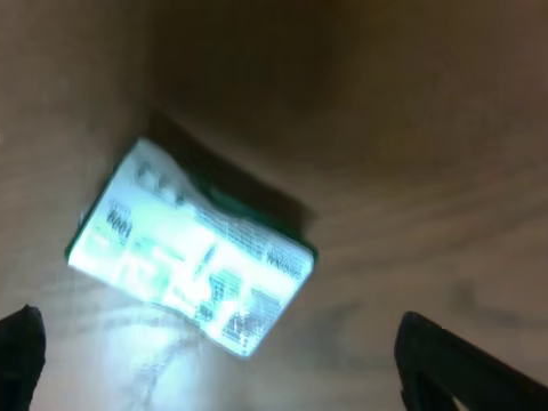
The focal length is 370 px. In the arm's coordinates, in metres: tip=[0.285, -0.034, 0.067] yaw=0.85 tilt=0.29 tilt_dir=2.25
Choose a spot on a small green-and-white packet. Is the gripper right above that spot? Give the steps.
Small green-and-white packet: at (190, 265)
Where the gripper would land: (213, 276)
Error right in the picture ≈ -0.009 m
Error up in the picture ≈ 0.004 m
Picture right, in the arm's axes = (cos(yaw), sin(yaw)) = (cos(0.85), sin(0.85)) = (0.660, 0.751)
Picture up, in the arm's axes = (-sin(yaw), cos(yaw)) = (-0.751, 0.660)
Move = error right · picture right + error up · picture up = -0.009 · (0.660, 0.751) + 0.004 · (-0.751, 0.660) = (-0.009, -0.004) m
New position = tip + move = (0.285, -0.034) + (-0.009, -0.004) = (0.276, -0.038) m
Distance to move = √((-0.009)² + (-0.004)²) = 0.010 m
Lined up (within 0.02 m)? 0.010 < 0.02, so yes
